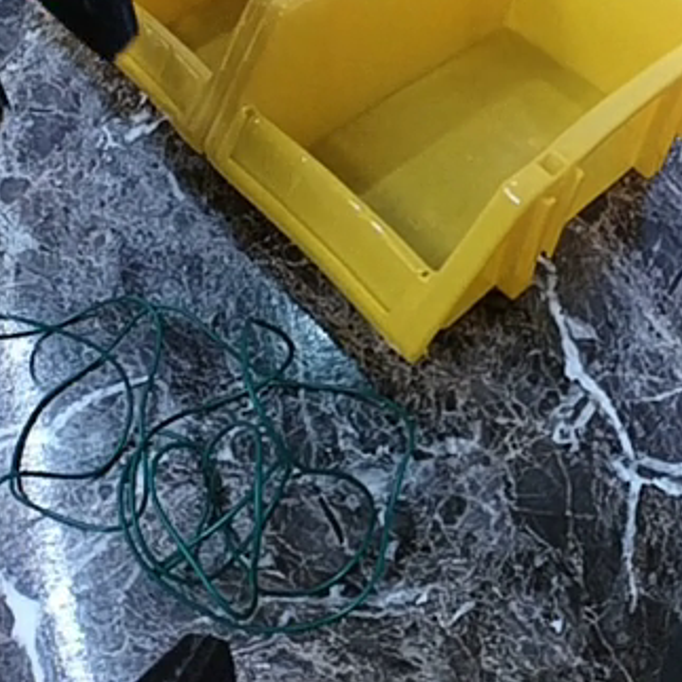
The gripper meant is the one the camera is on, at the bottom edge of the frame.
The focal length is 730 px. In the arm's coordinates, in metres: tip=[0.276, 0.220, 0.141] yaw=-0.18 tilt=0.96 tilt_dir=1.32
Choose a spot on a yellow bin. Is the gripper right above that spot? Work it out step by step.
Yellow bin: pixel (425, 62)
Going straight down, the gripper lands at: (409, 679)
Offset right in the picture ≈ 0.002 m
Offset up in the picture ≈ 0.252 m
Picture right, in the arm's axes = (cos(yaw), sin(yaw)) = (cos(-0.18), sin(-0.18)) = (0.984, -0.179)
Picture up, in the arm's axes = (-sin(yaw), cos(yaw)) = (0.179, 0.984)
Move = offset right × picture right + offset up × picture up = 0.002 × (0.984, -0.179) + 0.252 × (0.179, 0.984) = (0.047, 0.248) m
Goal = tip + move = (0.276, 0.220) + (0.047, 0.248) = (0.323, 0.468) m
Length of the move = √(0.047² + 0.248²) = 0.252 m
Lined up (within 0.02 m)? 0.252 ≥ 0.02, so no
